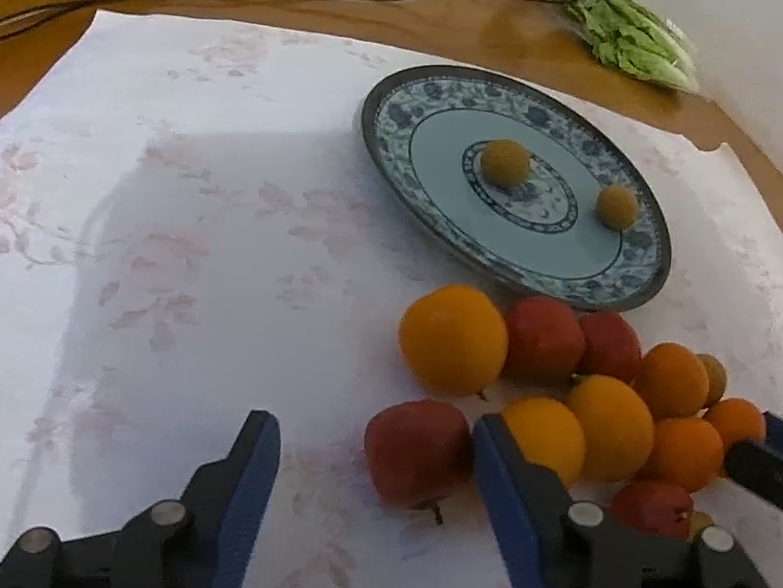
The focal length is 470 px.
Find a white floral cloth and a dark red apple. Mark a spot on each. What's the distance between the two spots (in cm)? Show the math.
White floral cloth: at (177, 241), depth ~ 16.3 cm
Dark red apple: at (545, 334), depth ~ 14.8 cm
Gap across the image ~ 13.5 cm
Depth gap = 16.3 - 14.8 = 1.5 cm
Straight-line distance = sqrt(gap across the image**2 + depth gap**2) = sqrt(13.5**2 + 1.5**2) = 13.6 cm
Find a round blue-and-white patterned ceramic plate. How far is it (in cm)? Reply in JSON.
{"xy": [536, 234], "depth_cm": 20.7}
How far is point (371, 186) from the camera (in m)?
0.203
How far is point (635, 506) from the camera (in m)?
0.121
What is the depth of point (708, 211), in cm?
28.7
